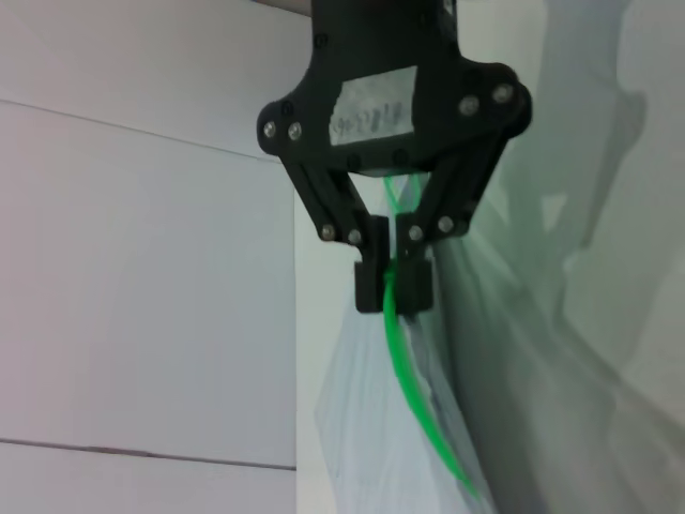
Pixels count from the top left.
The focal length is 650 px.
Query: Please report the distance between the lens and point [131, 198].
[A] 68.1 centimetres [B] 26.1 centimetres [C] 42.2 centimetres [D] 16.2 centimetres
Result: A
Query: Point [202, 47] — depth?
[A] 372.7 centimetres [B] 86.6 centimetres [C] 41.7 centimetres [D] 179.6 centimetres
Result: B
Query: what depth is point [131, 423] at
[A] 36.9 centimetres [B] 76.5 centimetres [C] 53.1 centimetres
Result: C
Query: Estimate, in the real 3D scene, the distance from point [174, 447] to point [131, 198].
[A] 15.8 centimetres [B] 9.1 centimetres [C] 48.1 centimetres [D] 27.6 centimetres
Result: D
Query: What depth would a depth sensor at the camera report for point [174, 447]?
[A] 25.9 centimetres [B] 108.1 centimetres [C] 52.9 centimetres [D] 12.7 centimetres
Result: C
